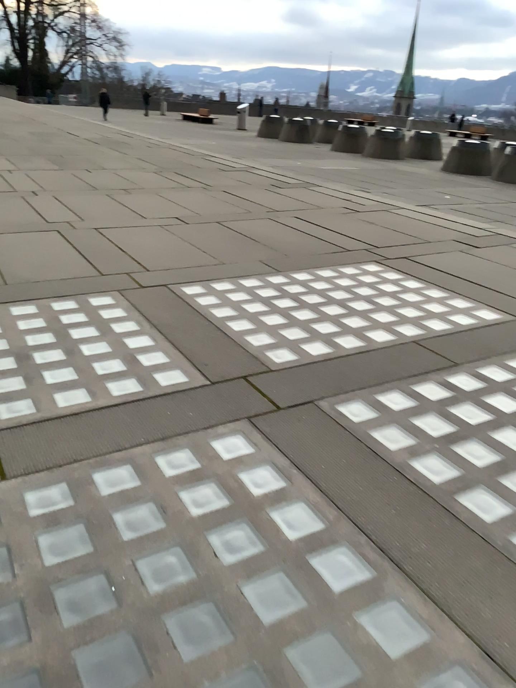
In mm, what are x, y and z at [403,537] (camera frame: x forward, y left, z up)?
(2125, -542, -745)

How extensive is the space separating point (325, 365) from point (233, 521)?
4.87 feet

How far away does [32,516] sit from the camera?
213 cm

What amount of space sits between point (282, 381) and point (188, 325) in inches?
38.4

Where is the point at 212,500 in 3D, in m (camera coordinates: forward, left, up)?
(2.28, 0.18, -0.65)

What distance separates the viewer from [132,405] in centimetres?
291

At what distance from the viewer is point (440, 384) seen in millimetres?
3344

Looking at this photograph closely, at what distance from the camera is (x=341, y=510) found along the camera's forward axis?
2246mm

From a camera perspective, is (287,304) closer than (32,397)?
No

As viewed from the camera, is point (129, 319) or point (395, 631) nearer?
point (395, 631)

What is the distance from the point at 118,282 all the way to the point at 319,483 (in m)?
2.86

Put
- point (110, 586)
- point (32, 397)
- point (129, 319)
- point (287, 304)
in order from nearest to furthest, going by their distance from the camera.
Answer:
1. point (110, 586)
2. point (32, 397)
3. point (129, 319)
4. point (287, 304)

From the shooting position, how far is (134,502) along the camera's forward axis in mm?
2219

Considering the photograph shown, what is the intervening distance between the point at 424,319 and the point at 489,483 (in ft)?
6.40

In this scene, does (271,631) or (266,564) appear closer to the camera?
(271,631)

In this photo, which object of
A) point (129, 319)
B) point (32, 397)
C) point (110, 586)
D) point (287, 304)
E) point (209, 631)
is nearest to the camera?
point (209, 631)

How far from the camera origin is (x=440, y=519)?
2234 millimetres

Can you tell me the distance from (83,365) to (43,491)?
1.13m

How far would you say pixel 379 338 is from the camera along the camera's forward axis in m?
3.89

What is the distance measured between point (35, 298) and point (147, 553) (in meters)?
2.75

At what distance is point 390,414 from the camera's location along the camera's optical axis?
9.80 feet

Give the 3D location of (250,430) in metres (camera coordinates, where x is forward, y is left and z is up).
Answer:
(2.76, 0.03, -0.45)

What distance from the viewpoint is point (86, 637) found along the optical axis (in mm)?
1663
